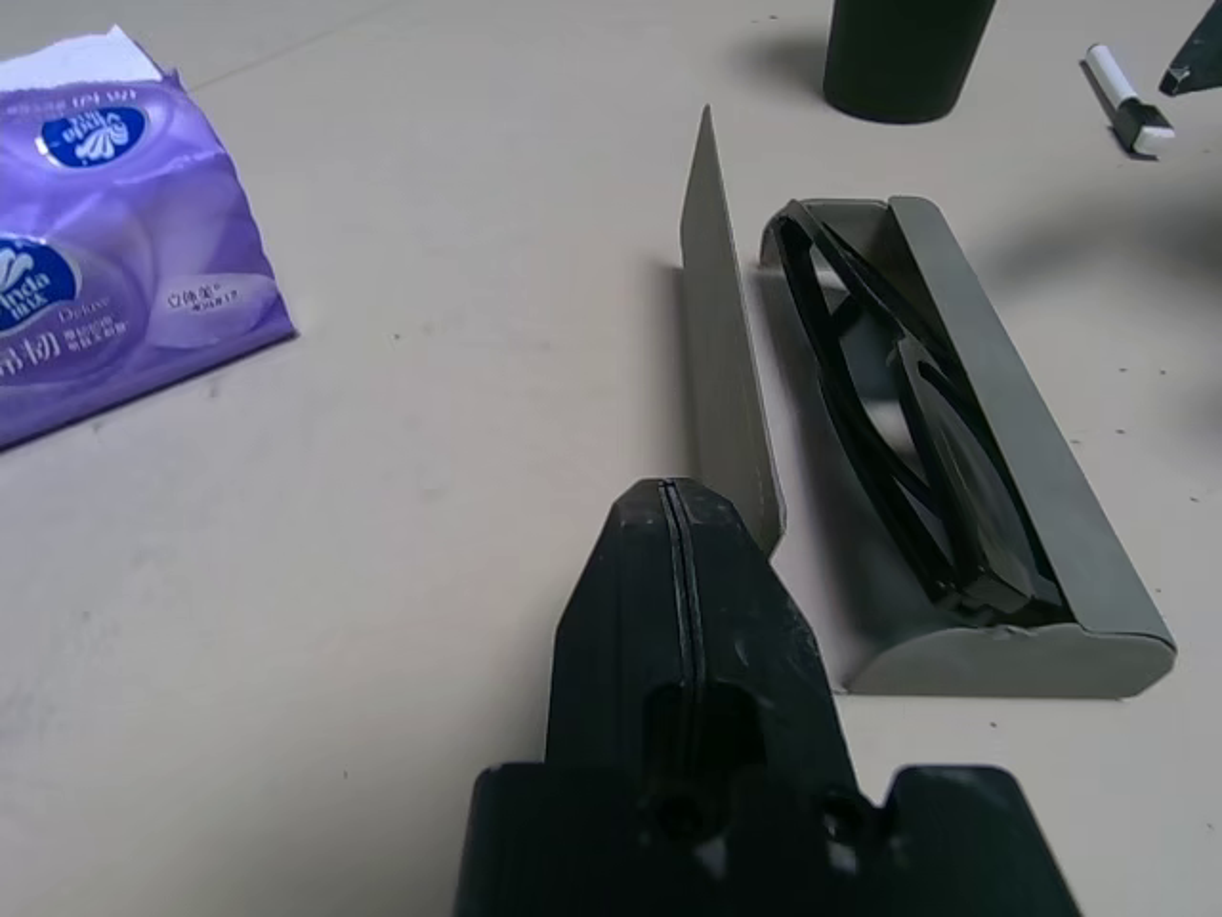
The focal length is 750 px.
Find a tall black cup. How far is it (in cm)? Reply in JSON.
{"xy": [902, 56], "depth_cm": 30.6}
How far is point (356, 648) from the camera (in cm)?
15.7
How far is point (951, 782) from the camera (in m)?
0.060
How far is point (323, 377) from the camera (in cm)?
21.7
